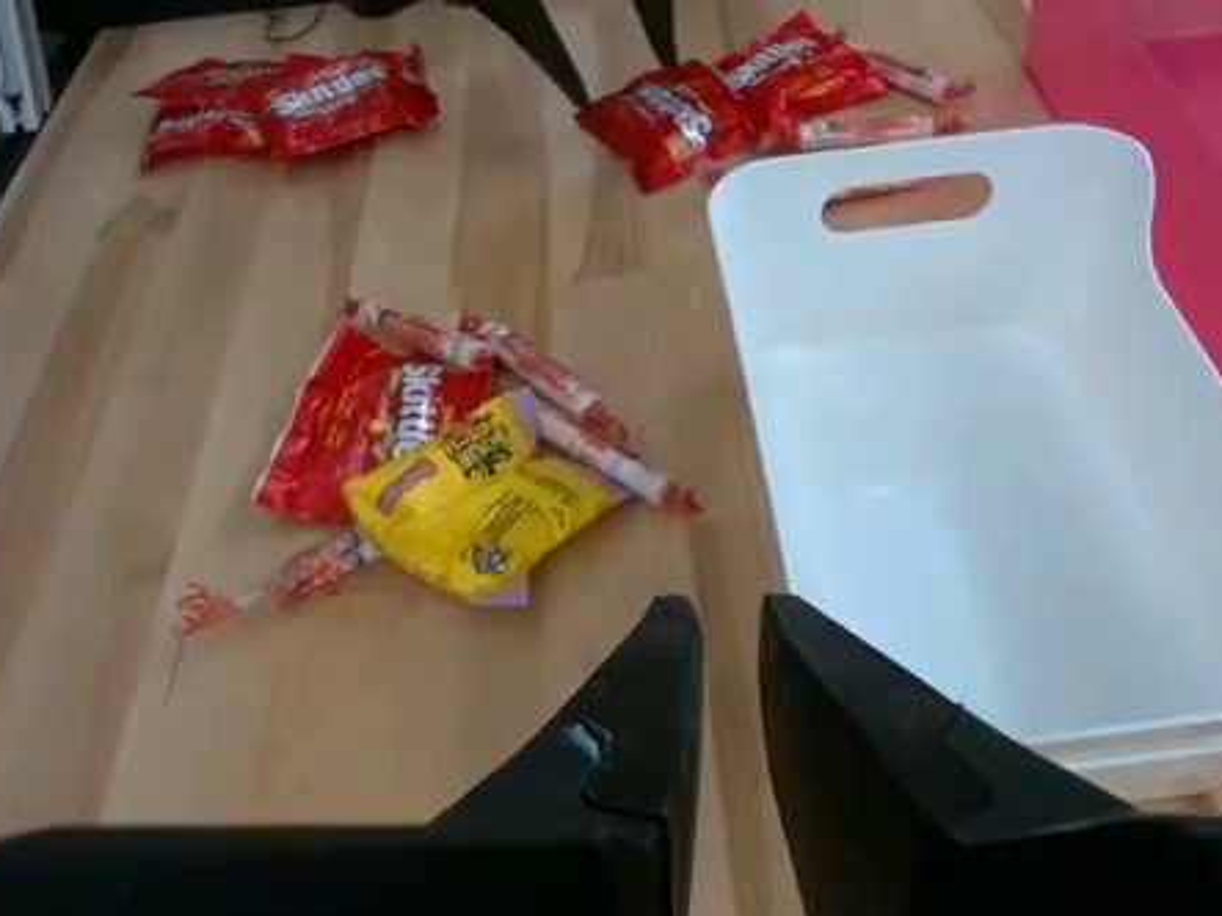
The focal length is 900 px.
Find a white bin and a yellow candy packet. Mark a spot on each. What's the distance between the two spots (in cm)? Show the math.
White bin: pixel (1049, 533), depth ≈ 28.4 cm
Yellow candy packet: pixel (467, 509), depth ≈ 28.1 cm
Gap across the image ≈ 18.4 cm
Depth gap = 28.4 − 28.1 = 0.3 cm
Distance = √(gap across the image² + depth gap²) = √(18.4² + 0.3²) = 18.4 cm
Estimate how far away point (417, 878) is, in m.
0.04
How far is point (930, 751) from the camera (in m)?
0.07
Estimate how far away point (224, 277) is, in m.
0.40
